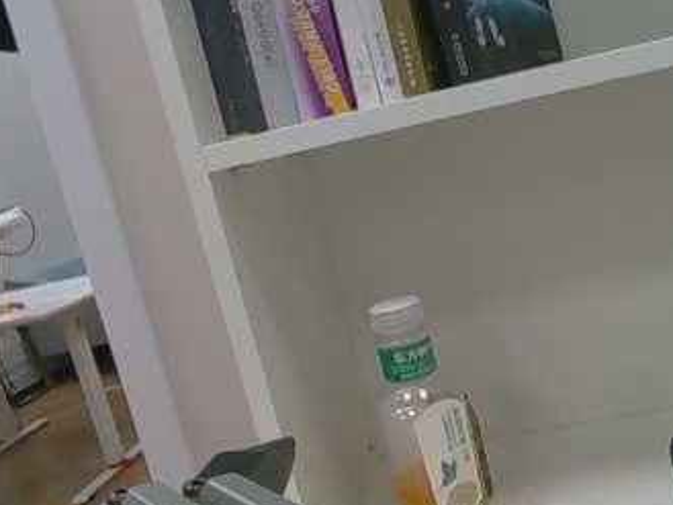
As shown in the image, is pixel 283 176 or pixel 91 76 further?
pixel 91 76

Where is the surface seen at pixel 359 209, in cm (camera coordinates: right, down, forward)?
(2.4, -4.1, 78.0)

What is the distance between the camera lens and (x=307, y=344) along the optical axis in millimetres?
676

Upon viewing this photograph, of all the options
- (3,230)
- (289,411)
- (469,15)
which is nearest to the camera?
(469,15)

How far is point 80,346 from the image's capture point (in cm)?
293.8

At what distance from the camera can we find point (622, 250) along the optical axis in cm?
72.8

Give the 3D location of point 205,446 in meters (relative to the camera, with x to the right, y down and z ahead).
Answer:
(-0.136, 0.206, 0.870)

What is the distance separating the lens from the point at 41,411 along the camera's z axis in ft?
14.98

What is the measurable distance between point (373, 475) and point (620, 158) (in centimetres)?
38.3

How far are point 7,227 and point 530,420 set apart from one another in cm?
229.6

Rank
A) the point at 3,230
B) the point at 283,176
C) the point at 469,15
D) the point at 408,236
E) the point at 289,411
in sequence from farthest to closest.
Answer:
the point at 3,230 > the point at 408,236 > the point at 283,176 > the point at 289,411 > the point at 469,15

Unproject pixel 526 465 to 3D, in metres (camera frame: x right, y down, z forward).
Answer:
(0.174, 0.195, 0.713)

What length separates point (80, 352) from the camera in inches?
117.02

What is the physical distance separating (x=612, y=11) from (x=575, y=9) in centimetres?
3.3

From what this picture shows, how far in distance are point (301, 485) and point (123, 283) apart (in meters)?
0.35

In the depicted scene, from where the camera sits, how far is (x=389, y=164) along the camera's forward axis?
2.510 ft

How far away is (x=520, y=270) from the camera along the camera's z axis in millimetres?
755

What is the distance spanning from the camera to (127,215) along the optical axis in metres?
0.84

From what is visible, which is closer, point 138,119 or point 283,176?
point 283,176

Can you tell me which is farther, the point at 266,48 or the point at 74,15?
the point at 74,15

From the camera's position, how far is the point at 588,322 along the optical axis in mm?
748

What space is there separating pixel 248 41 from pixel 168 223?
27.6cm

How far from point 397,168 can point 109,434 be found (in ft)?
9.21
